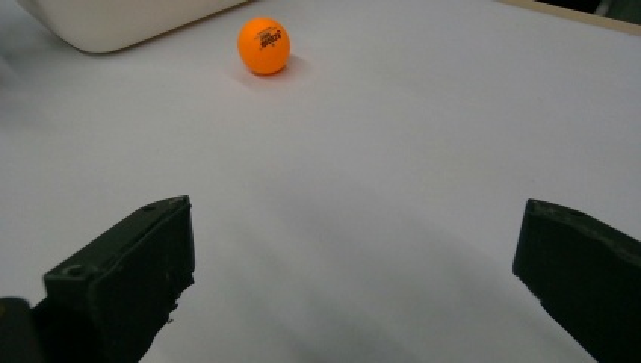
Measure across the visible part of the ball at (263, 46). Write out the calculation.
True size ≈ 3.8 cm
Endpoints: (238, 46), (289, 46)
Size in pixels = 289 - 238 = 51 px
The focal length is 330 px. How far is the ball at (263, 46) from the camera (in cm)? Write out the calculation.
Distance = focal length * true size / size in pixels = 330 * 3.8 / 51 = 24.6 cm
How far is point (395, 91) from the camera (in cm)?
24.1
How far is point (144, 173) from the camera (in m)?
0.193
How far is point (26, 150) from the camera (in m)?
0.208
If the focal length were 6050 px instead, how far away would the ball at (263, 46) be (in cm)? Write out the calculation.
Distance = focal length * true size / size in pixels = 6050 * 3.8 / 51 = 450.8 cm
